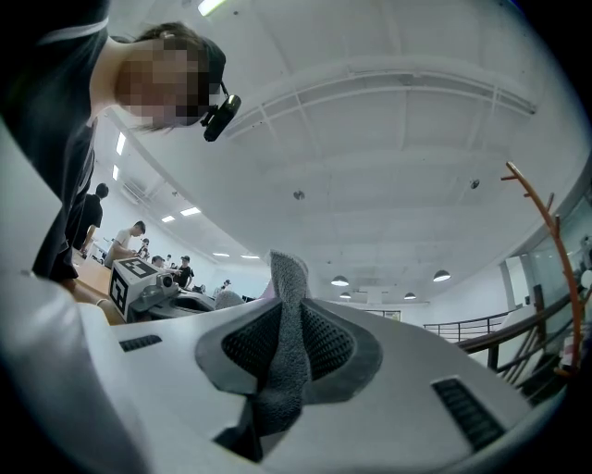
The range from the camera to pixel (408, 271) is 496 cm.
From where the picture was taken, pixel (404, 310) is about 528 cm away.
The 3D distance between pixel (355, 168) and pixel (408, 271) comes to 542 cm.
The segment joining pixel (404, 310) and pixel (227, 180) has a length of 872 cm.
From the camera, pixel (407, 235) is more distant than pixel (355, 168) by 108 cm.
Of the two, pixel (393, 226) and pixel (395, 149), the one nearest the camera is pixel (395, 149).
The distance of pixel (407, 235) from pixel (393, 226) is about 68 cm.
